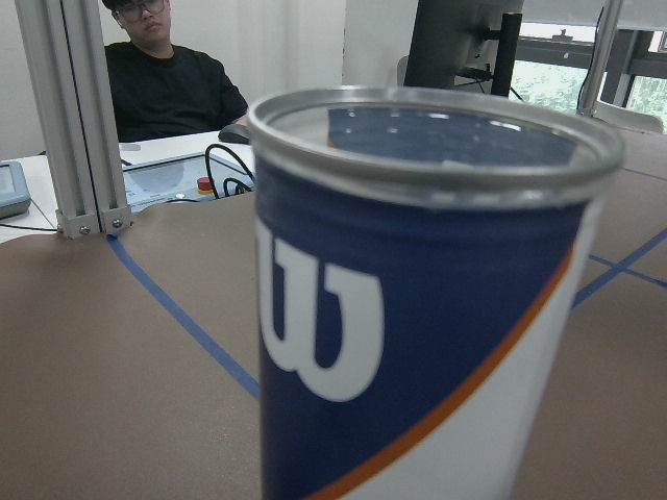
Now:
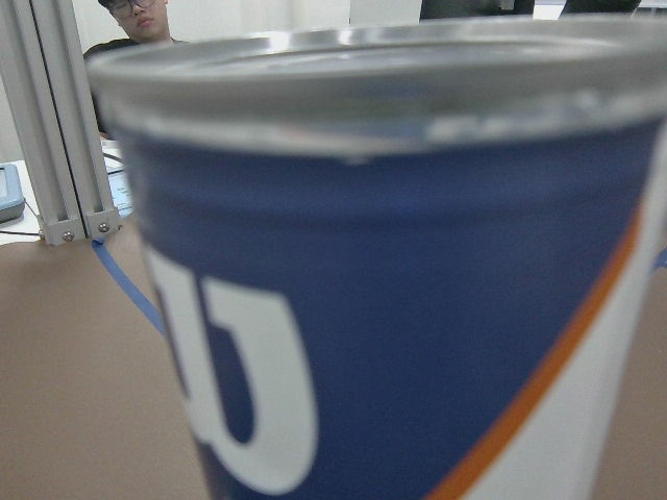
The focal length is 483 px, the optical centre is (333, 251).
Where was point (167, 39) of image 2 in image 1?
[168, 43]
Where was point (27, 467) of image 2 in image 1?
[67, 424]
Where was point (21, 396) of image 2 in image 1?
[55, 367]
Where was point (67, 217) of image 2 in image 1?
[84, 212]
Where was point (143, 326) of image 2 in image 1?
[159, 311]
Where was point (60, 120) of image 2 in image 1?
[84, 124]
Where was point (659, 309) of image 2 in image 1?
[614, 307]
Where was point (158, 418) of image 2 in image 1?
[178, 386]
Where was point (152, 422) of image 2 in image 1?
[173, 390]
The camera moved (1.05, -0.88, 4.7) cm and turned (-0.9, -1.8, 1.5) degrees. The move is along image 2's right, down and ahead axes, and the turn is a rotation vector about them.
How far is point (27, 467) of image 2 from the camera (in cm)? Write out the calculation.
Match in image 1: (67, 424)
Lens distortion: small
With the camera's turn undone = (67, 424) rotated by (0.9, 1.8, -1.5) degrees = (92, 419)
Disparity in x = 92 − 27 = 65 px
Pixels from centre = 92 − 333 = -241 px
Depth = (focal length × move right − pixels from centre × move ahead) / disparity = (483 × 1.05 − (-241) × 4.7) / 65 = (507.15 − (-1132.7)) / 65 = 1639.85 / 65 = 25.2 cm
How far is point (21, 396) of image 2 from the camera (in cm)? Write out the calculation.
Match in image 1: (55, 367)
Lens distortion: small
With the camera's turn undone = (55, 367) rotated by (0.9, 1.8, -1.5) degrees = (79, 364)
Disparity in x = 79 − 21 = 58 px
Pixels from centre = 79 − 333 = -254 px
Depth = (focal length × move right − pixels from centre × move ahead) / disparity = (483 × 1.05 − (-254) × 4.7) / 58 = (507.15 − (-1193.8)) / 58 = 1700.95 / 58 = 29.3 cm
